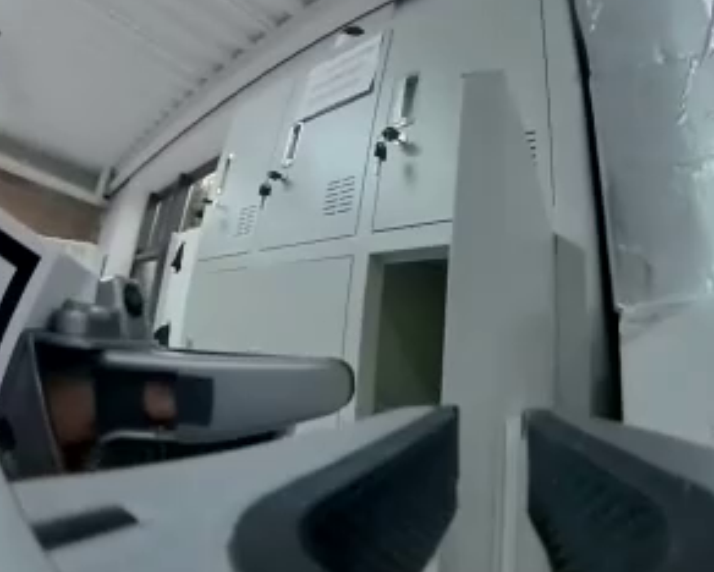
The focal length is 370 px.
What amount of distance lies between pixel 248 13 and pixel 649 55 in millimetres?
2170

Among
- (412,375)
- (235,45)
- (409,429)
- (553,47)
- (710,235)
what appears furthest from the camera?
(235,45)

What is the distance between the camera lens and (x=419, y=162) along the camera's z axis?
482 mm

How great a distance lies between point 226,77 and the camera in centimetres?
224.1

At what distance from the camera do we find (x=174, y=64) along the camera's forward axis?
2347mm

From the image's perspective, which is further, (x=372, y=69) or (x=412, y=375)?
(x=372, y=69)

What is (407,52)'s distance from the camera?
1.824 feet

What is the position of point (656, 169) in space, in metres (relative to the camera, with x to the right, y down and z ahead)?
(0.337, -0.131, 0.315)

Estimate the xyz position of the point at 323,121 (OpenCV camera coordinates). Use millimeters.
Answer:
(-74, -303, 675)

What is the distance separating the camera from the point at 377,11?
145.9 centimetres

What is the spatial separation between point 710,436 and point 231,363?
0.940ft

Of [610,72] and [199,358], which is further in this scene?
[610,72]

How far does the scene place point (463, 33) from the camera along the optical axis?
0.47 metres

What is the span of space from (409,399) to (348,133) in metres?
0.44

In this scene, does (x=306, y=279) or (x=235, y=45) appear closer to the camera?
(x=306, y=279)

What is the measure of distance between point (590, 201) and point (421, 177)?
22.6 centimetres

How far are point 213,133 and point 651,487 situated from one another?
122.11 inches

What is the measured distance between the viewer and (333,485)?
0.08 metres

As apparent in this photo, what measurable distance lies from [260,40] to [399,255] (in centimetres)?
215.9

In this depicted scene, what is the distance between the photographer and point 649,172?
0.32m

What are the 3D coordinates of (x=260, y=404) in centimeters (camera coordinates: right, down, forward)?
(-4.0, 4.7, 15.5)

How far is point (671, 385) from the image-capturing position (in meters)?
0.19

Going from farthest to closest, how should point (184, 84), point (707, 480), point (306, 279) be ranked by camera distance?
point (184, 84) > point (306, 279) > point (707, 480)
